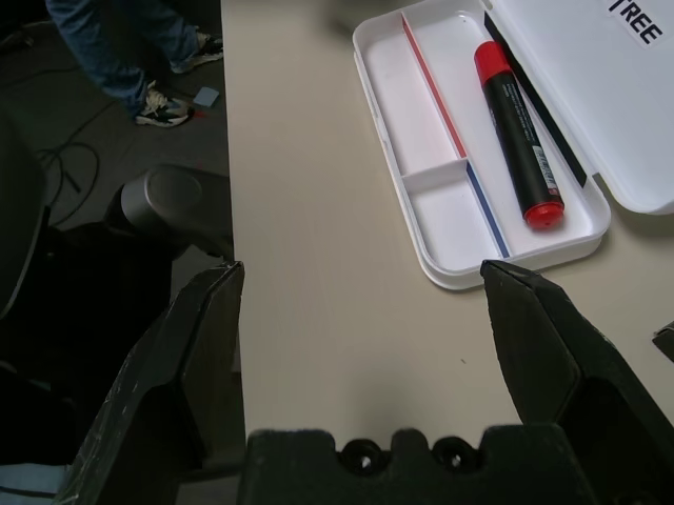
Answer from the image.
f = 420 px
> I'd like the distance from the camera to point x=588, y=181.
approximately 189 mm
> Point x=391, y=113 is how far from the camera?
approximately 252 mm
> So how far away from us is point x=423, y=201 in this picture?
approximately 217 mm
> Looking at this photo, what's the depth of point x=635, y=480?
approximately 66 mm
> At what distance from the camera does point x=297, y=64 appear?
approximately 298 mm
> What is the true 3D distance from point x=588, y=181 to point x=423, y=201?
approximately 75 mm
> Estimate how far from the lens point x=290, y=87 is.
approximately 290 mm
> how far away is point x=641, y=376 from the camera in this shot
approximately 161 mm
